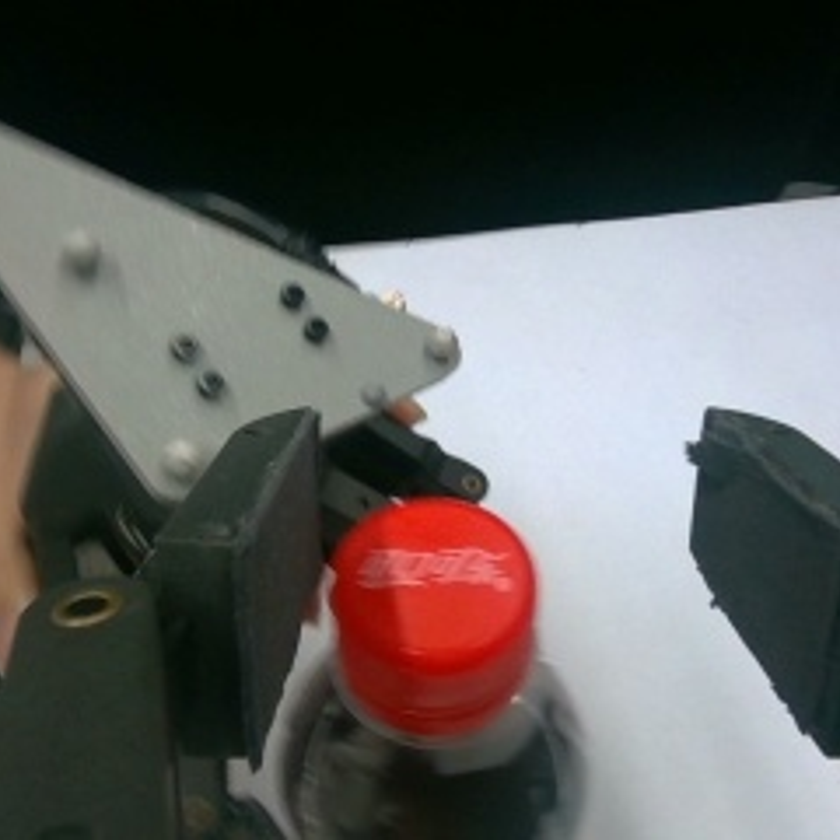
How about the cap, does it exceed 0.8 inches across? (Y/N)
Y.

